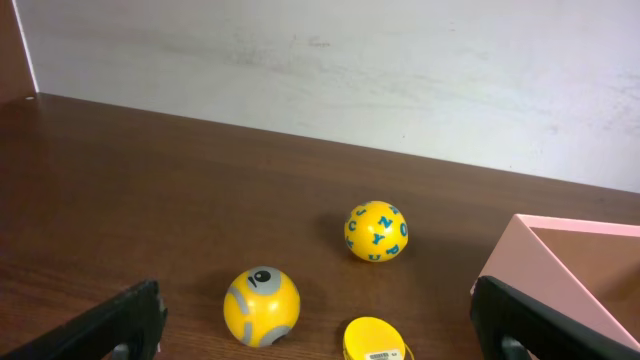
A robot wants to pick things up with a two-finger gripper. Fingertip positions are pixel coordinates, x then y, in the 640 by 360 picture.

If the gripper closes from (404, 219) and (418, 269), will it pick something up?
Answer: No

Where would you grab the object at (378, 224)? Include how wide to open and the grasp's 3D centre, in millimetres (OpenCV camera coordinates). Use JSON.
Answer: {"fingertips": [[336, 219], [416, 243]], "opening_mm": 87, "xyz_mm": [58, 54, 348]}

